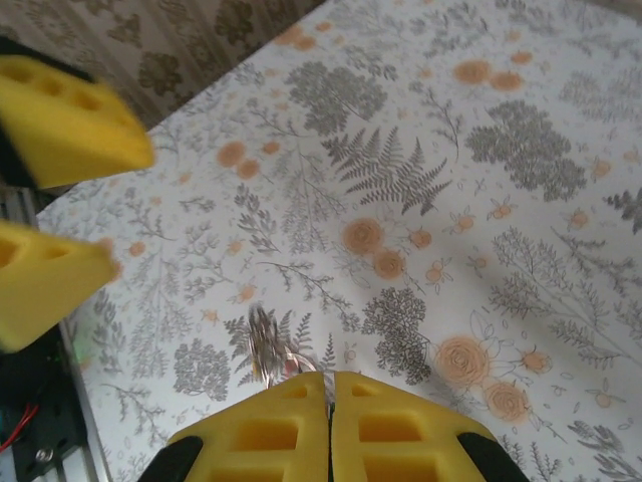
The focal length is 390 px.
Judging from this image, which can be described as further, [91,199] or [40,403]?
[91,199]

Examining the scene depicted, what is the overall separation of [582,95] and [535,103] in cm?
4.5

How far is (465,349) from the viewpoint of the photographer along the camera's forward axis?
320 millimetres

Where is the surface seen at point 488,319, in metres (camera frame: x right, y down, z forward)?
(0.137, 0.066, 0.326)

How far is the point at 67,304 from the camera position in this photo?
12.2 cm

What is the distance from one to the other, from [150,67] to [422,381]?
571 millimetres

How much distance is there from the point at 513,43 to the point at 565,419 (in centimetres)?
40.2

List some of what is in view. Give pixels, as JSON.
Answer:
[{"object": "keyring", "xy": [267, 346]}]

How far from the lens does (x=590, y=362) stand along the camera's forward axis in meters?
0.292

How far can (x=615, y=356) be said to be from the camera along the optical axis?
289mm

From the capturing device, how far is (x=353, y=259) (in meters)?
0.384

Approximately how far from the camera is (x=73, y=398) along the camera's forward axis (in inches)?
15.58

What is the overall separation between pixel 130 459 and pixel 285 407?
0.370m

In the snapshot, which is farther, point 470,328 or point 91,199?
point 91,199

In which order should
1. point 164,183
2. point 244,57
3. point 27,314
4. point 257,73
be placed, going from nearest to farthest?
point 27,314
point 164,183
point 257,73
point 244,57

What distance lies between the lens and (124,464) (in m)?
0.355

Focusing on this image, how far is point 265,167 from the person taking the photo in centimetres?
47.2

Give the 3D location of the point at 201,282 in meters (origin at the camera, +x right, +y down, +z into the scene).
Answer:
(-0.133, 0.045, 0.422)
